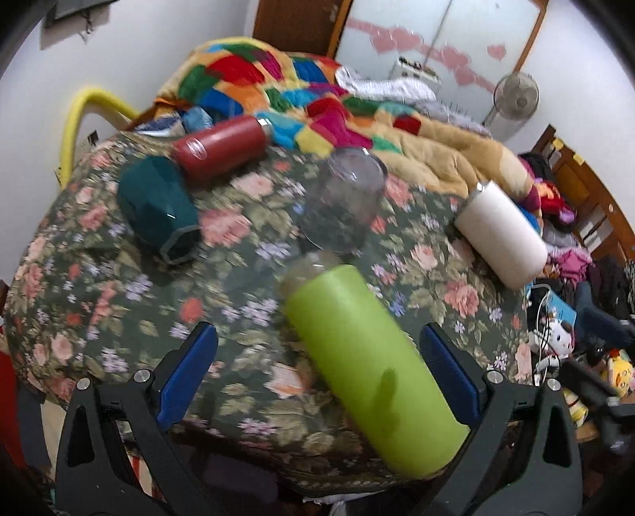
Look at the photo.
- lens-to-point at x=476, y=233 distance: 0.256m
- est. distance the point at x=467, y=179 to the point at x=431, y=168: 0.107m
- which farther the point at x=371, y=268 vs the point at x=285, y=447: the point at x=371, y=268
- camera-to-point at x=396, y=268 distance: 0.244m
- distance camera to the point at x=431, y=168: 0.568m
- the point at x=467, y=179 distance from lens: 0.544m
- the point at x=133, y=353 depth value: 0.147m
